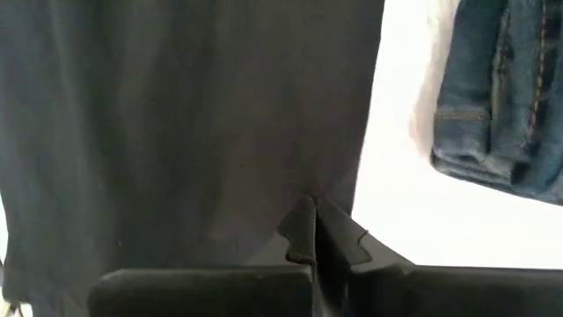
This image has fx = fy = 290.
I need to know which is nearer the camera, the spot at pixel 253,191 or the spot at pixel 91,230.

The spot at pixel 253,191.

Distance from camera to the spot at pixel 25,299: does it exceed 300 mm? (yes/no)

No.

Give me the range from the camera to the spot at pixel 367,173. [millimeters]

Roughly 149 mm.

